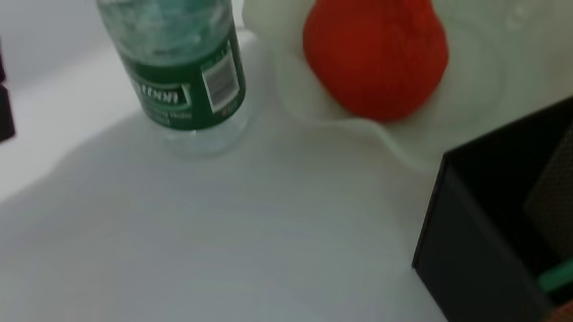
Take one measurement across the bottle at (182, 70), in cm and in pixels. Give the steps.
Actual span ≈ 5.6 cm
Opposite edges: (130, 80), (241, 60)
Span in the image = √((241 - 130)² + (80 - 60)²) = 113 px
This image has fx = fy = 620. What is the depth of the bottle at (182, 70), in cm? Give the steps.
Depth = focal length · actual span / span in the image = 620 · 5.6 / 113 = 30.7 cm
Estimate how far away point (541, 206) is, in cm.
31.0
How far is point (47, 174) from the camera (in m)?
0.356
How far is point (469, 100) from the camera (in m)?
0.380
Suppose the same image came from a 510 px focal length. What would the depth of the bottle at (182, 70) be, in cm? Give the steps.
Depth = focal length · actual span / span in the image = 510 · 5.6 / 113 = 25.3 cm
